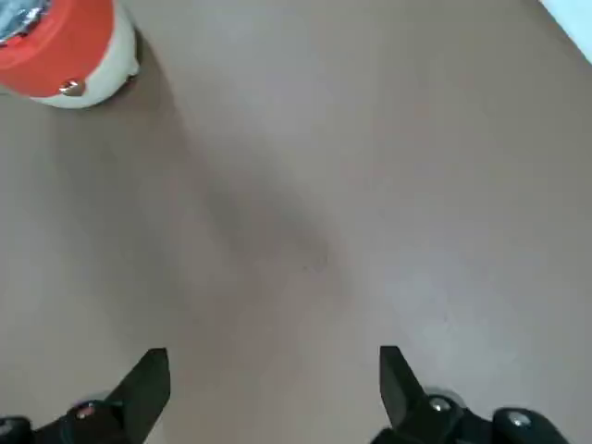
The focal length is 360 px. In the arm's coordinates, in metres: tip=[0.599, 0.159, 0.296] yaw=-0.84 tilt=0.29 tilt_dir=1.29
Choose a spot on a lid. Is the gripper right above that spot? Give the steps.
Lid: pixel (19, 20)
Going straight down, the gripper lands at: (327, 297)
Error right in the picture ≈ -0.281 m
Error up in the picture ≈ 0.276 m
Picture right, in the arm's axes = (cos(yaw), sin(yaw)) = (cos(-0.84), sin(-0.84)) = (0.667, -0.745)
Picture up, in the arm's axes = (-sin(yaw), cos(yaw)) = (0.745, 0.667)
Move = error right × picture right + error up × picture up = -0.281 × (0.667, -0.745) + 0.276 × (0.745, 0.667) = (0.018, 0.393) m
Target = tip + move = (0.599, 0.159) + (0.018, 0.393) = (0.617, 0.552) m
Length of the move = √(0.018² + 0.393²) = 0.393 m
Lined up (within 0.02 m)? 0.393 ≥ 0.02, so no
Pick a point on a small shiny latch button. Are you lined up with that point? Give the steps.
Small shiny latch button: pixel (72, 88)
Going straight down, the gripper lands at: (327, 297)
Error right in the picture ≈ -0.289 m
Error up in the picture ≈ 0.247 m
Picture right, in the arm's axes = (cos(yaw), sin(yaw)) = (cos(-0.84), sin(-0.84)) = (0.667, -0.745)
Picture up, in the arm's axes = (-sin(yaw), cos(yaw)) = (0.745, 0.667)
Move = error right × picture right + error up × picture up = -0.289 × (0.667, -0.745) + 0.247 × (0.745, 0.667) = (-0.009, 0.380) m
Target = tip + move = (0.599, 0.159) + (-0.009, 0.380) = (0.590, 0.539) m
Length of the move = √((-0.009)² + 0.380²) = 0.380 m
Lined up (within 0.02 m)? 0.380 ≥ 0.02, so no
